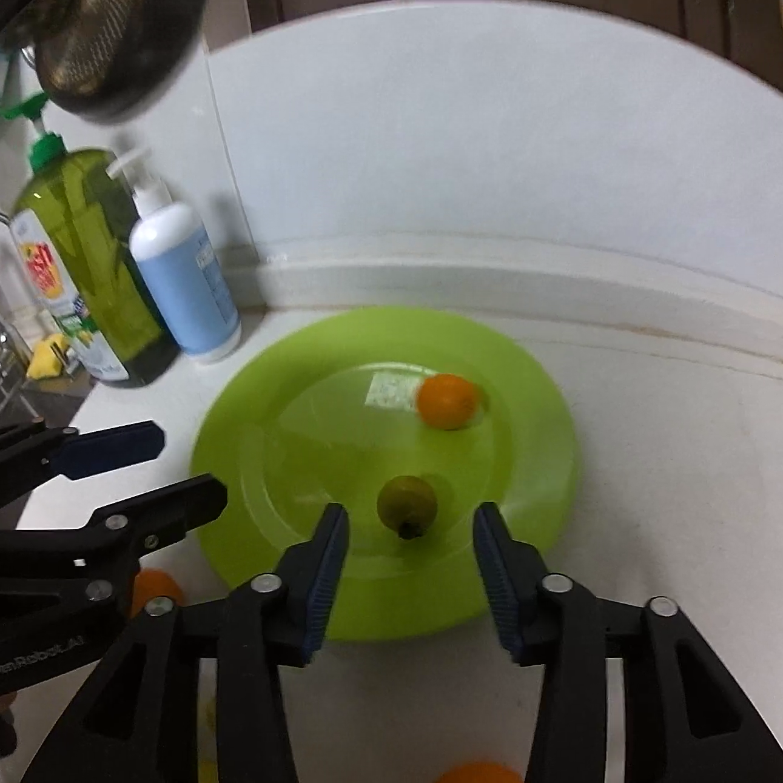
<question>In terms of the image's left and right, which way does the small orange fruit at x=446, y=401 go to reach the lime green plate at x=260, y=456?</question>
<answer>left</answer>
<question>Do you think the small orange fruit at x=446, y=401 is too wide for the gripper fingers if they open to 2 cm?</question>
<answer>yes</answer>
<question>Would you say the green tomato at x=407, y=503 is wider than 4.9 cm?</question>
<answer>no</answer>
<question>Toward the lime green plate at x=260, y=456: must the green tomato at x=407, y=503 shift left or right in the frame?</question>
<answer>left</answer>
<question>In this photo, which way must the white-and-blue pump bottle travel vertically to reach the small orange fruit at x=446, y=401: up or down?</question>
<answer>down</answer>
<question>For the white-and-blue pump bottle to reach the green tomato at x=407, y=503, which vertical direction in the image does it need to move?</question>
<answer>down</answer>
<question>For the small orange fruit at x=446, y=401, the stationary target, which direction must the white-and-blue pump bottle be moved horizontally in the image?</question>
<answer>right</answer>
